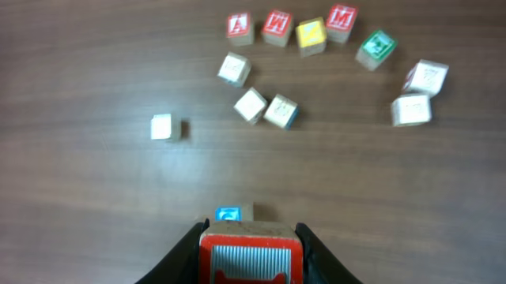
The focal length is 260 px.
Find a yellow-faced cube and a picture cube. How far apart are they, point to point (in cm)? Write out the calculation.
Yellow-faced cube: at (311, 35), depth ≈ 32.3 cm
Picture cube: at (376, 48), depth ≈ 30.3 cm
Gap across the image ≈ 7.6 cm
Depth gap = 32.3 − 30.3 = 2.0 cm
Straight-line distance = √(gap across the image² + depth gap²) = √(7.6² + 2.0²) = 7.9 cm
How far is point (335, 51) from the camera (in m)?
0.342
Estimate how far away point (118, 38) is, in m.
0.430
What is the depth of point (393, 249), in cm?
30.6
